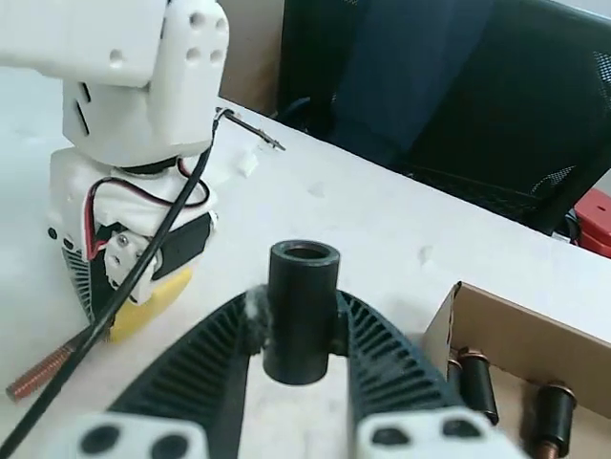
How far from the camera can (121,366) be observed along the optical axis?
24.3 centimetres

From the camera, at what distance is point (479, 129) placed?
25.30 inches

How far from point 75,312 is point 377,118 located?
0.415m

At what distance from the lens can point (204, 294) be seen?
29.4 cm

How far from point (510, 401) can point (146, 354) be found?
0.745 ft

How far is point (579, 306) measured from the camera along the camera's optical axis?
0.396 meters

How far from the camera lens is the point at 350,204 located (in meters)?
0.417

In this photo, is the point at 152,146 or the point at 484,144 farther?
the point at 484,144

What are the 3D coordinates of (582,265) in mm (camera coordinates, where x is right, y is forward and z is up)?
(282, 452, -37)

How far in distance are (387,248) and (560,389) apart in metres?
0.163

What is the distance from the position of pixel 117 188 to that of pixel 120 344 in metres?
0.111

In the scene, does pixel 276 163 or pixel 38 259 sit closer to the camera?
pixel 38 259

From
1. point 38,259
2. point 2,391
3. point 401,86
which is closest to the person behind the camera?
point 2,391

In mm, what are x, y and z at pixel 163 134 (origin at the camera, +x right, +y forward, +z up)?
(-59, 170, 37)

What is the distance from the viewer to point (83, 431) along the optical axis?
0.240 ft

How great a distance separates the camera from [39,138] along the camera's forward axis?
1.243ft

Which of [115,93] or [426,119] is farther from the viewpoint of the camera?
[426,119]

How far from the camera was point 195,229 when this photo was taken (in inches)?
8.32

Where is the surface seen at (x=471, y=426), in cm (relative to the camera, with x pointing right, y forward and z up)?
(2.8, 7.7, -3.5)

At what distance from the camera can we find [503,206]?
30.22 inches

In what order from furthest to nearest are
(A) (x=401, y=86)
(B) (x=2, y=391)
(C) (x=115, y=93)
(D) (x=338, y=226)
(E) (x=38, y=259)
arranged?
(A) (x=401, y=86), (D) (x=338, y=226), (E) (x=38, y=259), (B) (x=2, y=391), (C) (x=115, y=93)

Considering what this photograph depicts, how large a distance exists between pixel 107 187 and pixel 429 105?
1.512 ft

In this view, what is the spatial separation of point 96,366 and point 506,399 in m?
0.248
